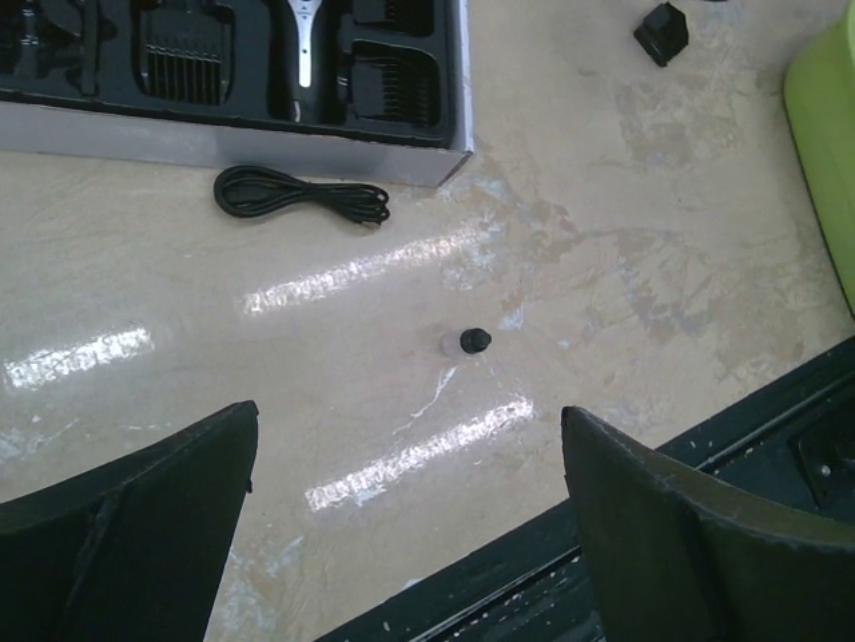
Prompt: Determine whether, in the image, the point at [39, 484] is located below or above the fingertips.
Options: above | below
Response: below

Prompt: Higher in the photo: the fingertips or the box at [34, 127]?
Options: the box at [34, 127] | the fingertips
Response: the box at [34, 127]

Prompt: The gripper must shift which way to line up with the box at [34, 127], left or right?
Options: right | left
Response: left

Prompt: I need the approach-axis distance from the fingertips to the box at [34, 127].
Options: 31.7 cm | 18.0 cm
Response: 18.0 cm

